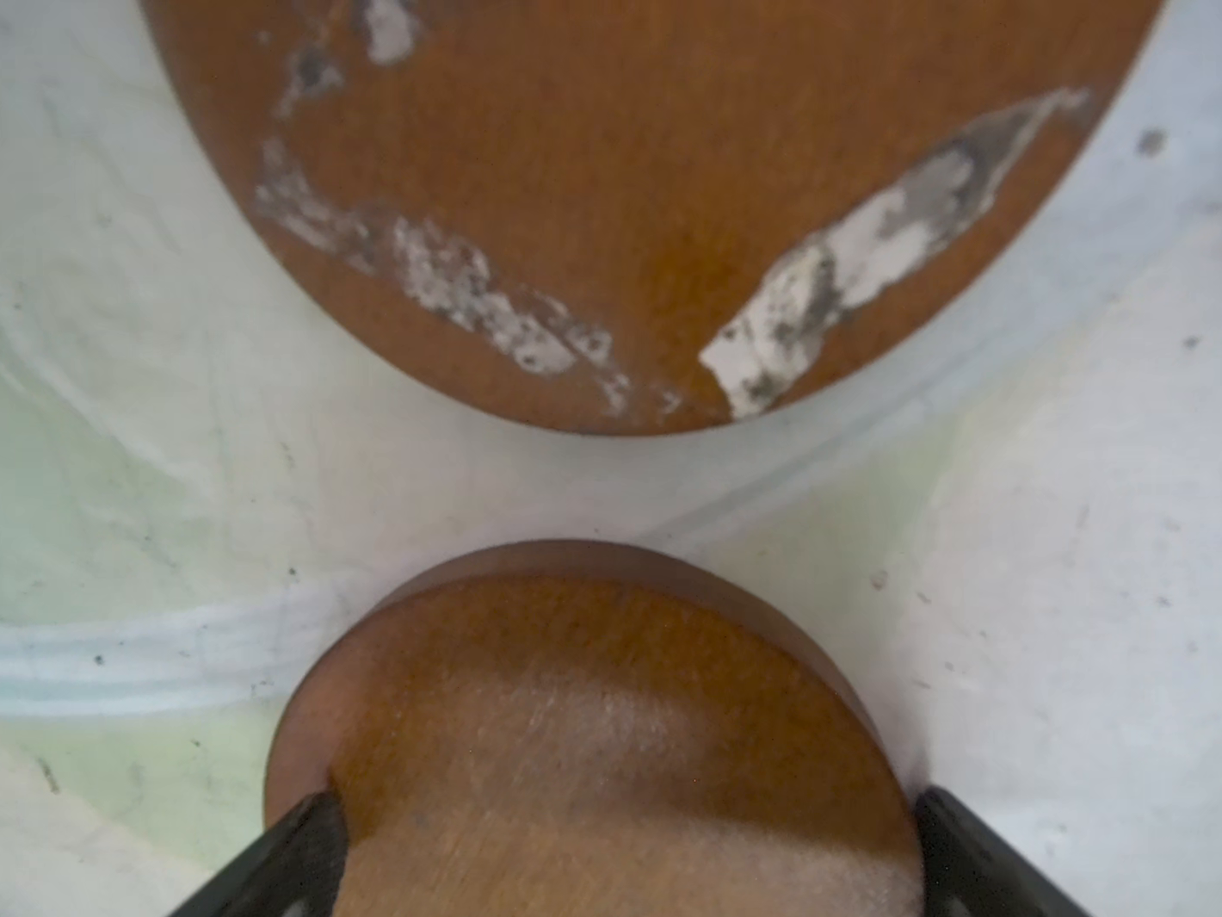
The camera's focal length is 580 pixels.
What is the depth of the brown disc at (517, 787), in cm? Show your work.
Physical span ≈ 9.9 cm
Edge pixels: (266, 787), (898, 787)
Span in pixels = 898 - 266 = 632 px
Depth = focal length * physical span / span in pixels = 580 * 9.9 / 632 = 9.1 cm
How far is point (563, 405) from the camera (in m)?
0.072
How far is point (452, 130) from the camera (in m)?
0.064
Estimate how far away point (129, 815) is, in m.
0.119
